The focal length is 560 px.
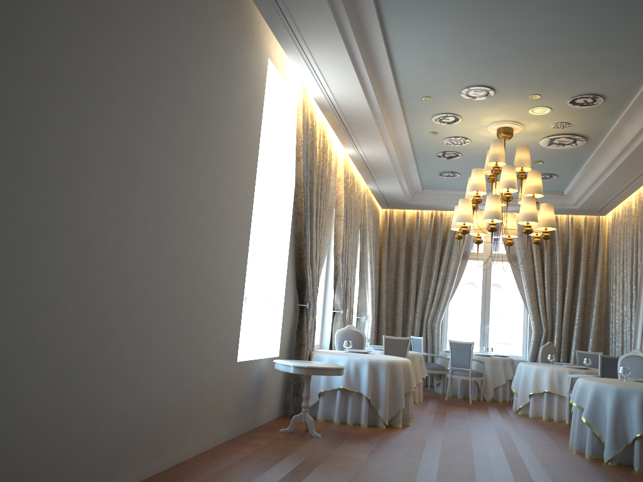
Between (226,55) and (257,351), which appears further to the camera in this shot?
(257,351)

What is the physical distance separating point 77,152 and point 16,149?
453 millimetres

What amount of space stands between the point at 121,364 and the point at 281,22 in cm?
350

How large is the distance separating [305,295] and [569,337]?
750 centimetres

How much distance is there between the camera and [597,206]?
451 inches

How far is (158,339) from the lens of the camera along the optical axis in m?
4.15

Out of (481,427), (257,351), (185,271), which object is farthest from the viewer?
(481,427)

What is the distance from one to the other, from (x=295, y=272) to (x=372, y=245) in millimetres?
4568

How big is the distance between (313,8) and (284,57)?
63.0 inches

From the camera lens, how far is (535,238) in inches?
320

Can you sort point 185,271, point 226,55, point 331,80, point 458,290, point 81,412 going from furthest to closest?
1. point 458,290
2. point 331,80
3. point 226,55
4. point 185,271
5. point 81,412

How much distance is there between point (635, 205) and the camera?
10.4 m

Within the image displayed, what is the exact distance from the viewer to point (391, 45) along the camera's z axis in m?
6.16

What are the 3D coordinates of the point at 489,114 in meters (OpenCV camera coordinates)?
(2.37, -1.78, 7.84)

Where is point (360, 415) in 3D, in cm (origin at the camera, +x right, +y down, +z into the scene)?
(49, 218, 698)

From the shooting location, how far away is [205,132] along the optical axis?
15.5 feet

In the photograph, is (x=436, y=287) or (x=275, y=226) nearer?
(x=275, y=226)

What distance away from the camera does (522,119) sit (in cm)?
792

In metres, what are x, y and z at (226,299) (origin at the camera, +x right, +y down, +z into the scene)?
(-0.90, 0.56, 5.33)

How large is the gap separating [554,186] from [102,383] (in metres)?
10.0

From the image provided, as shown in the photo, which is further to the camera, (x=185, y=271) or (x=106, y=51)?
(x=185, y=271)

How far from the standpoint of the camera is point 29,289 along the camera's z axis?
9.47ft

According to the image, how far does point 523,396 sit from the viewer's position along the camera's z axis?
925cm
